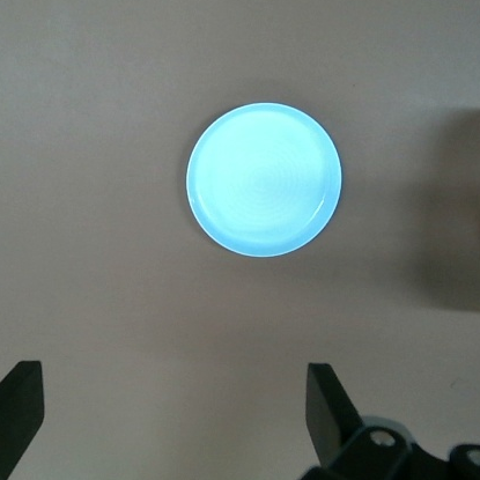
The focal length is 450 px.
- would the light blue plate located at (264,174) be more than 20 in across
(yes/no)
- no
